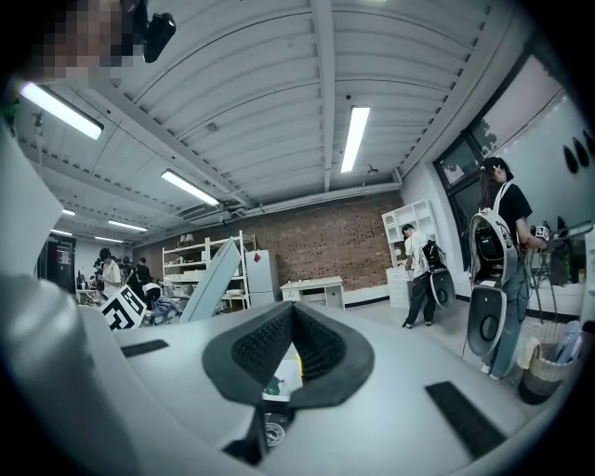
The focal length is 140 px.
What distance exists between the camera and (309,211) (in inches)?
137.89

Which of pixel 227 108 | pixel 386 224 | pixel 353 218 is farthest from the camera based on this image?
pixel 353 218

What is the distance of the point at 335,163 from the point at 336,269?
2.301 meters

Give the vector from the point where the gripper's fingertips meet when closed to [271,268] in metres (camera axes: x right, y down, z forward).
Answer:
(-0.476, 0.690, 2.835)

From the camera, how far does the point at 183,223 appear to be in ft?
12.985

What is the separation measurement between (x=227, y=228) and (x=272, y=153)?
2.621m

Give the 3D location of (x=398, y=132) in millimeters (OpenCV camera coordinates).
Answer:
(1760, -1714, 1761)

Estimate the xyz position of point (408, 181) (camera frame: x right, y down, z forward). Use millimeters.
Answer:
(2699, -1226, 2695)

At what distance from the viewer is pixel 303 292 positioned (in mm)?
2976

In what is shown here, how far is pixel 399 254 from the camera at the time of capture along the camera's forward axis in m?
2.608

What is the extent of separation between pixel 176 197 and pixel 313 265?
12.043 ft

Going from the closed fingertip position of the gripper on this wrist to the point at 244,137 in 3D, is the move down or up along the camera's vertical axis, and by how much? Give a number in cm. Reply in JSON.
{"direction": "up", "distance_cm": 141.0}

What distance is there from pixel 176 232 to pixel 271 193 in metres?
3.798

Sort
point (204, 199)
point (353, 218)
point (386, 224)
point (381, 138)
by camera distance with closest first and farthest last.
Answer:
point (381, 138) → point (204, 199) → point (386, 224) → point (353, 218)

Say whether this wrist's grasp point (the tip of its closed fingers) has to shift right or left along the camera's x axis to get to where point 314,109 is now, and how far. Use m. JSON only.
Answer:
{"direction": "right", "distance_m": 0.260}

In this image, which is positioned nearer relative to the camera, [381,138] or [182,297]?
[381,138]

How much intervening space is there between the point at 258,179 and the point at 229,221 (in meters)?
1.769

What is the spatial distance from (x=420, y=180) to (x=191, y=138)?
4.174m

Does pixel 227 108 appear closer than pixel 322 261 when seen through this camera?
Yes

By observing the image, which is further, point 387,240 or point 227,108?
point 387,240

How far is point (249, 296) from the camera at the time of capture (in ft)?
9.128

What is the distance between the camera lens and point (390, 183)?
112.09 inches

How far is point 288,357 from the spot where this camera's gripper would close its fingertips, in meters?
2.053

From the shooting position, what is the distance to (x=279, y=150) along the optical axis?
2.069 m

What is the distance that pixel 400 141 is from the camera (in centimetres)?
196.8

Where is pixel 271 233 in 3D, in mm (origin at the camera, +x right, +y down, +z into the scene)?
(-604, 8, 3581)

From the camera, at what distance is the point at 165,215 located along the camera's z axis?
3214mm
